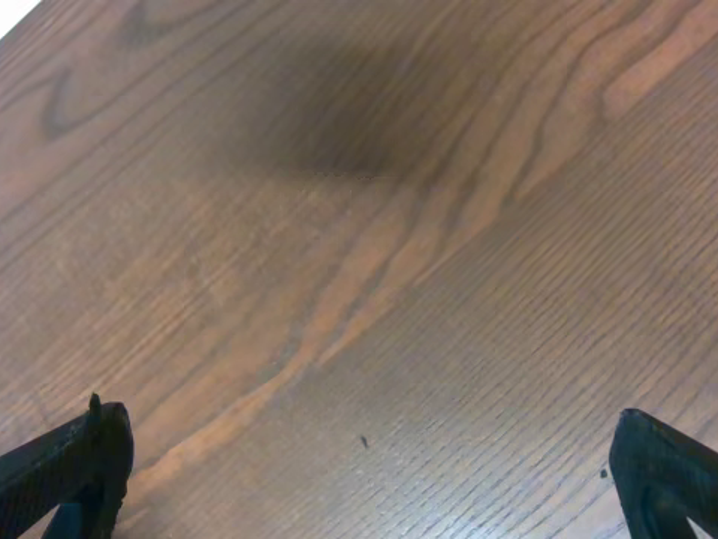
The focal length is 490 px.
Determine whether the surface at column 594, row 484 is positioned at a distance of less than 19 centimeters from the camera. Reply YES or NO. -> NO
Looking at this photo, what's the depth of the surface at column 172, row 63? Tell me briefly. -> About 33.7 centimeters from the camera.
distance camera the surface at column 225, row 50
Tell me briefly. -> It's about 33.0 centimeters away.
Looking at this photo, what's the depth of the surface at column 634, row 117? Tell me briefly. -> That's 26.9 centimeters.
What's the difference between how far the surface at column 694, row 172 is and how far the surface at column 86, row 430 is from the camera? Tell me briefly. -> My estimate is 17.2 centimeters.
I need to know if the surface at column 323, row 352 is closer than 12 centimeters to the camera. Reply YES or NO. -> NO
